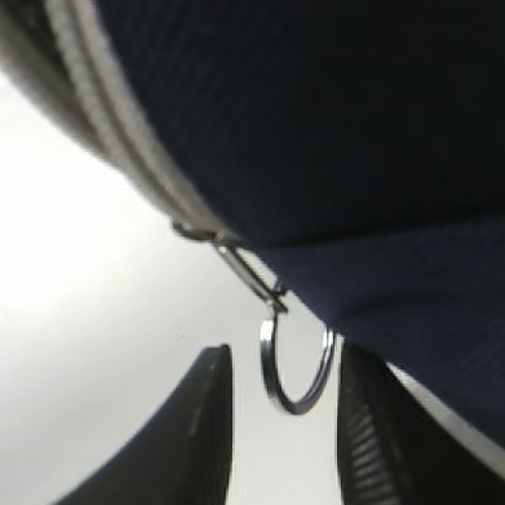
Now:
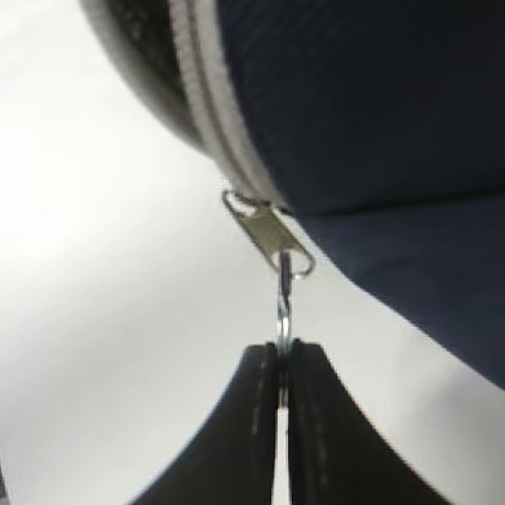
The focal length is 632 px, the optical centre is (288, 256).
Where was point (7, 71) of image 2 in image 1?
[14, 108]
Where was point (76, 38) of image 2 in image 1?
hidden
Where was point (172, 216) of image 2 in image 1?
[167, 257]
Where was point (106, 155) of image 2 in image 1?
[104, 193]
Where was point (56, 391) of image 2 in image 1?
[29, 451]
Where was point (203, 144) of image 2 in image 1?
[105, 151]
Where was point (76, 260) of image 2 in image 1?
[64, 304]
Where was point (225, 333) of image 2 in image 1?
hidden
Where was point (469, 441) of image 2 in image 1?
out of view
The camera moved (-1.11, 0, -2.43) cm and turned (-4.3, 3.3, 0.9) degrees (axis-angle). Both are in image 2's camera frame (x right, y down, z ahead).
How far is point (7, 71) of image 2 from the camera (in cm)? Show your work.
In image 1: (14, 108)
Lens distortion: small
With the camera's turn undone = (14, 108) rotated by (4.3, -3.3, -0.9) degrees = (-40, 57)
Disparity in x = -40 − 7 = -47 px
Pixels from centre = -40 − 288 = -328 px
Depth = (focal length × move right − pixels from centre × move ahead) ÷ disparity = (632 × (-1.11) − (-328) × (-2.43)) ÷ (-47) = (-701.52 − 797.04) ÷ (-47) = -1498.56 ÷ (-47) = 31.9 cm
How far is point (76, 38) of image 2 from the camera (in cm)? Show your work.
In image 1: hidden, so can't triangulate
Depth ≈ 31.5 cm
